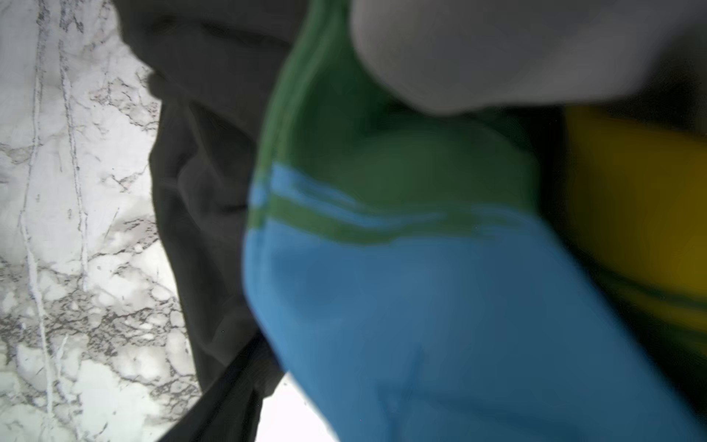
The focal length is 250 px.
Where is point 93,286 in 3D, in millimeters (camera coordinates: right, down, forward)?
(-156, 43, 155)

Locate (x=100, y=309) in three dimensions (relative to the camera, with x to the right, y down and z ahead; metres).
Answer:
(-0.149, 0.056, 0.152)

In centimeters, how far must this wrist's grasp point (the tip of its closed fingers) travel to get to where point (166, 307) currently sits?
10.9

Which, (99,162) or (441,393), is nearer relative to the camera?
(441,393)

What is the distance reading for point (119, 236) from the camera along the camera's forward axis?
0.500 feet

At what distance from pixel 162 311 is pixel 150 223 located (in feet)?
0.16

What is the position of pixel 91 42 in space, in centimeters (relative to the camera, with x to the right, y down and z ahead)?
(-17.5, -11.1, 17.1)

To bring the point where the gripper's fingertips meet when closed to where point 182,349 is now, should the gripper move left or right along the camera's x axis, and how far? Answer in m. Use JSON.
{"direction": "left", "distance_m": 0.087}

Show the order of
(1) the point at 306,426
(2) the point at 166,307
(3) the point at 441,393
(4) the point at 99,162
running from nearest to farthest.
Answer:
(3) the point at 441,393 < (1) the point at 306,426 < (2) the point at 166,307 < (4) the point at 99,162

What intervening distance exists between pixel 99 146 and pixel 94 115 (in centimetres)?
2.2

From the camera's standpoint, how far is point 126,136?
0.16 m

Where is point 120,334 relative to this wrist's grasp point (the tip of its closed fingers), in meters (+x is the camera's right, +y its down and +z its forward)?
(-0.131, 0.018, 0.053)

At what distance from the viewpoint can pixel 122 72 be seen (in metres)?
0.16

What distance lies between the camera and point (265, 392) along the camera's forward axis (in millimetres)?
89

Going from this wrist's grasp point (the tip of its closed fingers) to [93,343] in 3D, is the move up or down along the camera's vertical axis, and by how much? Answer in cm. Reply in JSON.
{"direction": "down", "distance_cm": 2.5}

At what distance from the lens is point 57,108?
0.17m

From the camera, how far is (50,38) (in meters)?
0.18

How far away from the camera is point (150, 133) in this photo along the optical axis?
0.500ft

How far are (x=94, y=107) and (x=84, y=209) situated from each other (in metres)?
0.07

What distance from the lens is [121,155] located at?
0.16 metres

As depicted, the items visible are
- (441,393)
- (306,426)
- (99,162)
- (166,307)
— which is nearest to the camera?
(441,393)

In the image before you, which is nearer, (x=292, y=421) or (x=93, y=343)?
(x=292, y=421)

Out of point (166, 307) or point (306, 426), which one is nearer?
point (306, 426)

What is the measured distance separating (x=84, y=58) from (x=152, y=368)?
20.0 cm

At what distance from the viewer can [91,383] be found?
0.490ft

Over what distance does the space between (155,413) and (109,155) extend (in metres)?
0.15
